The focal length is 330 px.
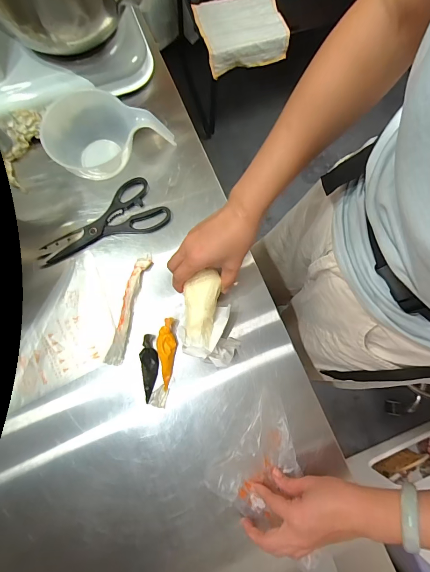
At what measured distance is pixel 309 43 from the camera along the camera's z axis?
1187 mm

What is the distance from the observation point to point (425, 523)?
31.7 cm

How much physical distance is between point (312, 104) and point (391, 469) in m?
1.209

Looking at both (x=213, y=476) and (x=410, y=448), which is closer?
(x=213, y=476)

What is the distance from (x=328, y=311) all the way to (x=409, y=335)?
108mm

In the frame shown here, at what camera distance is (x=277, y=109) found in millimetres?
1445

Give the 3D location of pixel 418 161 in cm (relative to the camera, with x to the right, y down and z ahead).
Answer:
(13.6, -8.3, 21.8)

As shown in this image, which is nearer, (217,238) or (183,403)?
(217,238)

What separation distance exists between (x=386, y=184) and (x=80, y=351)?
1.388 feet

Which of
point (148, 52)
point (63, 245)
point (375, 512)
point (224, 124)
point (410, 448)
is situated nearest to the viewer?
point (375, 512)

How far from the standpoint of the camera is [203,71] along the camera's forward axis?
1.613 meters

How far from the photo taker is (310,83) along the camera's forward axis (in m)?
0.303

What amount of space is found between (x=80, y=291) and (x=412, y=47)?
18.43 inches

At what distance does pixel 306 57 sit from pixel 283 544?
4.892 ft

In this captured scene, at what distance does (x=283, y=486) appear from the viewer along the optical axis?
0.413 m

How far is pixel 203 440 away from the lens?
0.443 m

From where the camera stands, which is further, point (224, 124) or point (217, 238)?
point (224, 124)

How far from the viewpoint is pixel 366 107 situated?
32.3 cm

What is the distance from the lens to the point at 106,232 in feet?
1.610

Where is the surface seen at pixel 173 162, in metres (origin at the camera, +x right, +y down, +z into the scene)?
(-0.067, -0.200, 0.527)

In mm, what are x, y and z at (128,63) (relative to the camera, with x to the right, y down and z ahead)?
(-142, -366, 537)

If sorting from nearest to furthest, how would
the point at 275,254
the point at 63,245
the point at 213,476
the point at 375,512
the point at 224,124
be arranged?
the point at 375,512
the point at 213,476
the point at 63,245
the point at 275,254
the point at 224,124

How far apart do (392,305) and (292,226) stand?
10.63 inches
